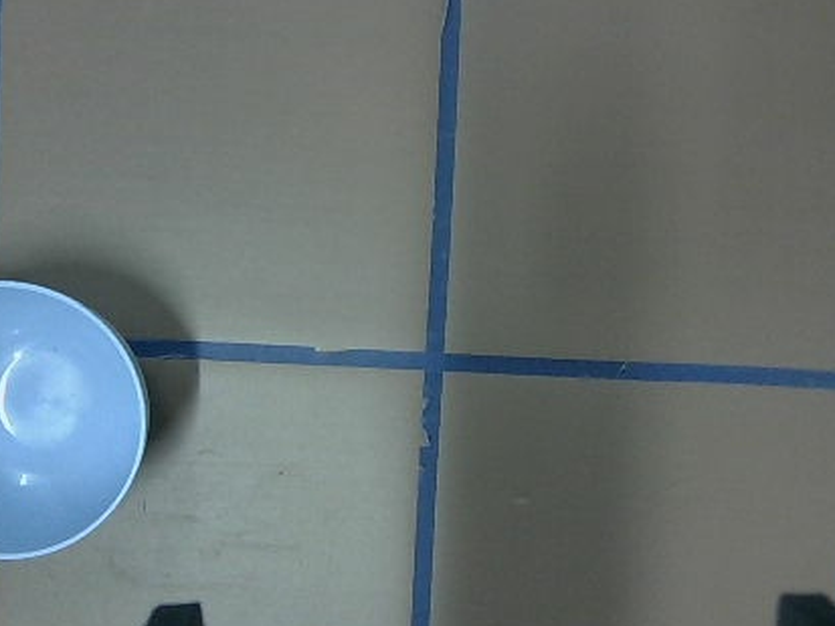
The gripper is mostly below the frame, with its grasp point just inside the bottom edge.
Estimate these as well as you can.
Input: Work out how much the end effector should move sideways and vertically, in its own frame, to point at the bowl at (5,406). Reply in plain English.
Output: It's 23.3 centimetres to the left and 4.7 centimetres down.
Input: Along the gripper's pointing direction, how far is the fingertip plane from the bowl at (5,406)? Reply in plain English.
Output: I'd say 33.8 centimetres.
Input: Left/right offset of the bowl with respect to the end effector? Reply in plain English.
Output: I'd say 23.3 centimetres to the left.
